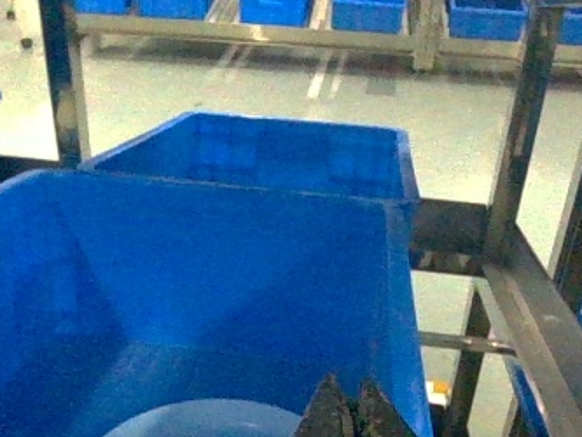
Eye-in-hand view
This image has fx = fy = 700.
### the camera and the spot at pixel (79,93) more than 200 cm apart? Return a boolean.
false

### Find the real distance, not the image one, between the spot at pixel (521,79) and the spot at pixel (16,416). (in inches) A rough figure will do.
about 29 in

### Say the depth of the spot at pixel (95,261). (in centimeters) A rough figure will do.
about 63 cm

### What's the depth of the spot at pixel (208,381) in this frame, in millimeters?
about 608 mm

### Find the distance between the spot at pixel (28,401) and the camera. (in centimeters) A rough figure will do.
about 56 cm

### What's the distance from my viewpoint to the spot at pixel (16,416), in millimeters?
about 543 mm

